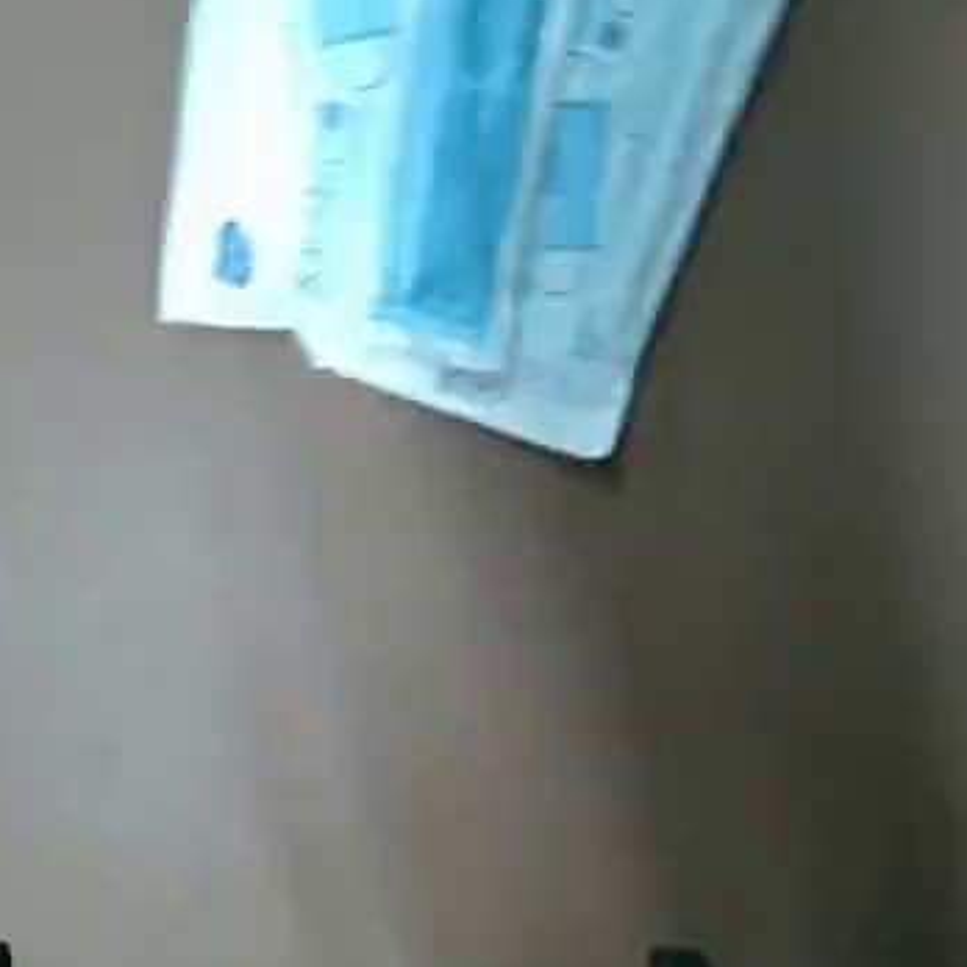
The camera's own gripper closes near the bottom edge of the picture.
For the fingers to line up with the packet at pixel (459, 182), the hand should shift 3 centimeters right.
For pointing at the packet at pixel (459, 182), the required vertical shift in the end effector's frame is up.
